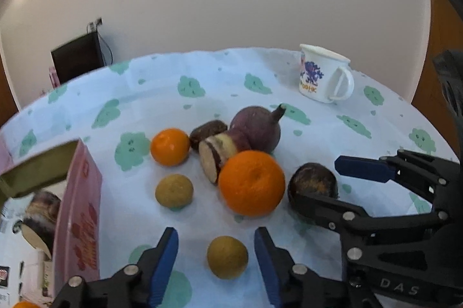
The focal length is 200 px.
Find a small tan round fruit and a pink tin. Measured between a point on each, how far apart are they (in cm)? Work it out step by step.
Small tan round fruit: at (227, 261), depth ≈ 10.5 cm
Pink tin: at (77, 213), depth ≈ 11.1 cm
Gap across the image ≈ 10.6 cm
Depth gap = 11.1 − 10.5 = 0.6 cm
Distance = √(gap across the image² + depth gap²) = √(10.6² + 0.6²) = 10.6 cm
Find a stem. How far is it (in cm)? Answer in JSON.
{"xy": [277, 113], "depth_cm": 16.1}
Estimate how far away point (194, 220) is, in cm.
14.5
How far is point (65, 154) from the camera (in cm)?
15.0
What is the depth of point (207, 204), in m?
0.156
